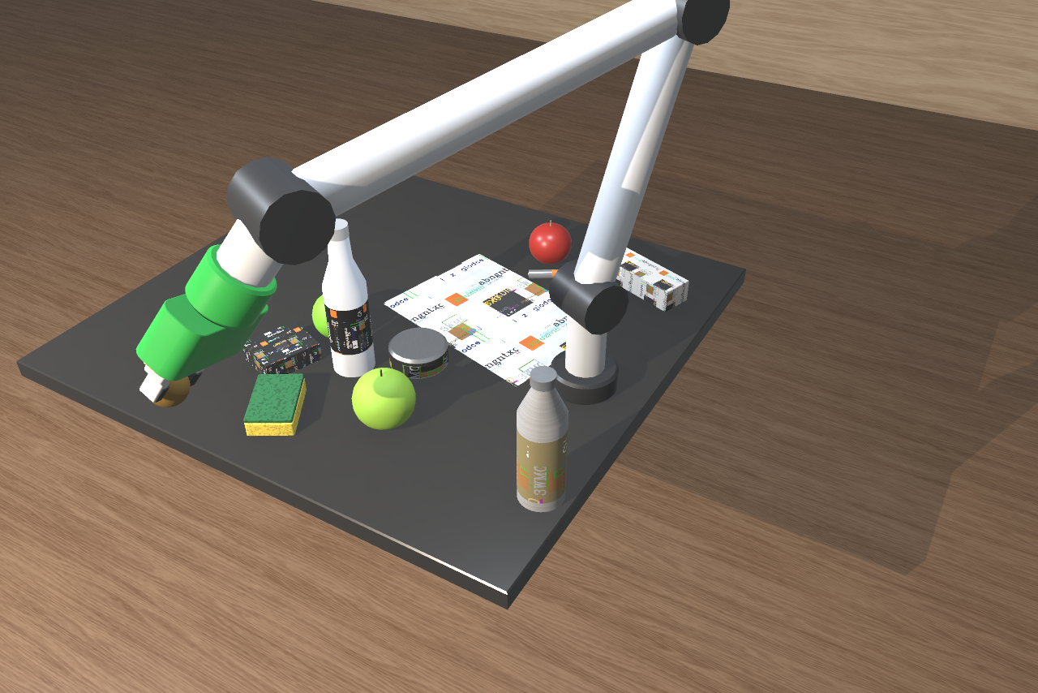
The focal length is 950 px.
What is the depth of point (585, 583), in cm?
191.1
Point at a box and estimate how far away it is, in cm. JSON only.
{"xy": [651, 281], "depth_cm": 148.2}
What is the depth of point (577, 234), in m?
1.673
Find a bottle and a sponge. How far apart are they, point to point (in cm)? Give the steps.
Bottle: at (347, 308), depth ≈ 128.2 cm
Sponge: at (275, 405), depth ≈ 125.8 cm
Difference in the image plane ≈ 15.8 cm
Depth difference = 128.2 − 125.8 = 2.4 cm
Distance = √(difference in the image plane² + depth difference²) = √(15.8² + 2.4²) = 16.0 cm
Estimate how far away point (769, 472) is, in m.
2.162
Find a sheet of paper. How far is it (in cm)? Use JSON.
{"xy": [489, 316], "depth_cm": 147.2}
